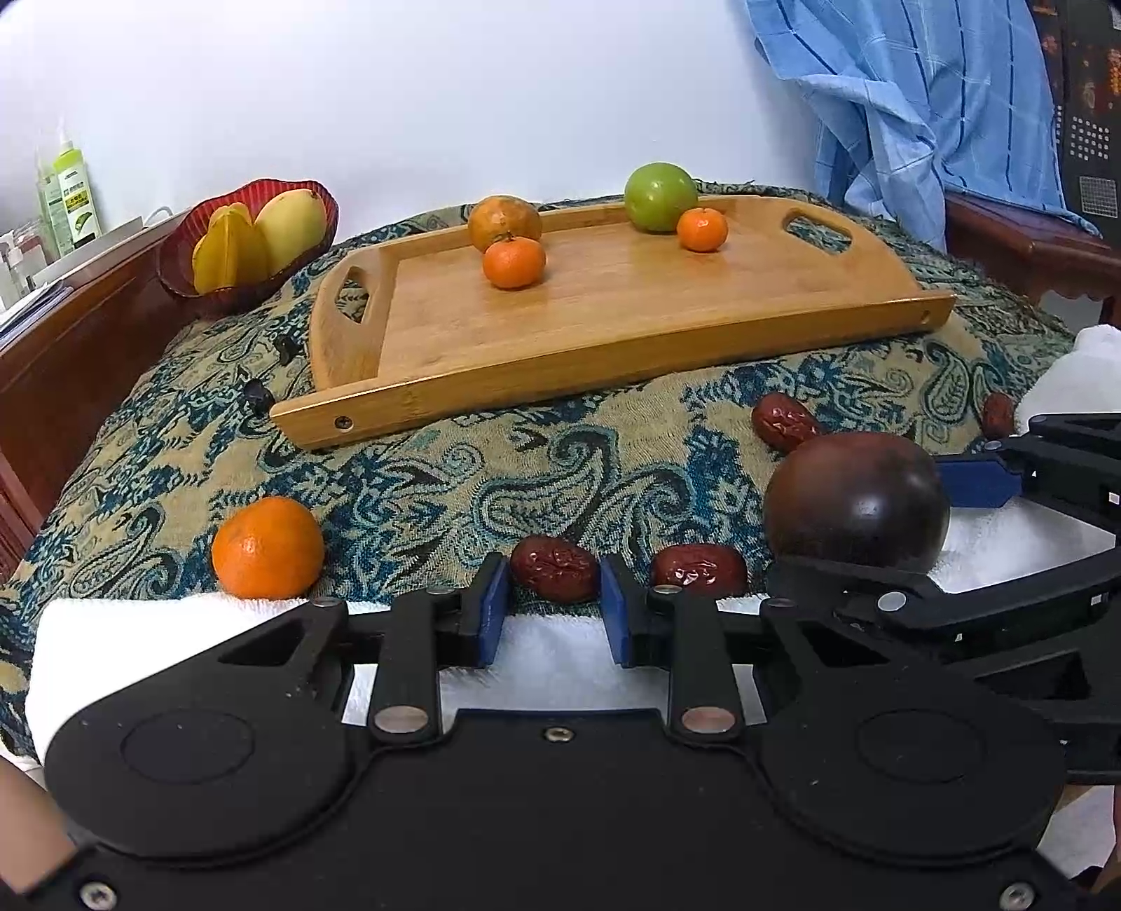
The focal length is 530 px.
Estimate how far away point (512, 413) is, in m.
0.230
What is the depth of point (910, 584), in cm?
9.8
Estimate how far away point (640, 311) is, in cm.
28.2
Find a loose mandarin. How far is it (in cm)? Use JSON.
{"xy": [267, 549], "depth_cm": 14.9}
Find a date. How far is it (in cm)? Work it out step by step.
Pixel: (554, 567)
Endpoints: (548, 600), (561, 538)
Apparent size = sqrt((561 - 548)^2 + (600 - 538)^2) = 63 px
True size ≈ 2.0 cm
Distance from the camera = focal length * true size / apparent size = 530 * 2.0 / 63 = 16.8 cm
